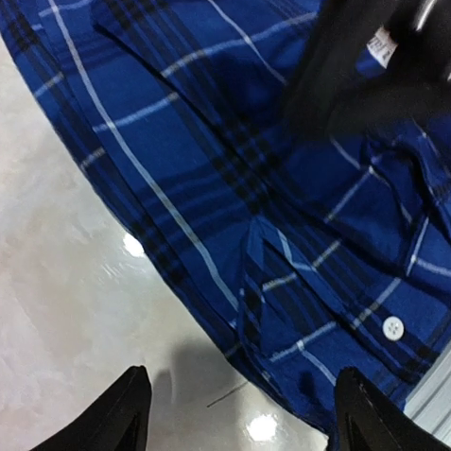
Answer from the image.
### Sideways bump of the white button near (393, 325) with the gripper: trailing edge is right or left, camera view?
left

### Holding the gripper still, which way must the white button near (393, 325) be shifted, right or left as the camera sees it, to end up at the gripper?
left

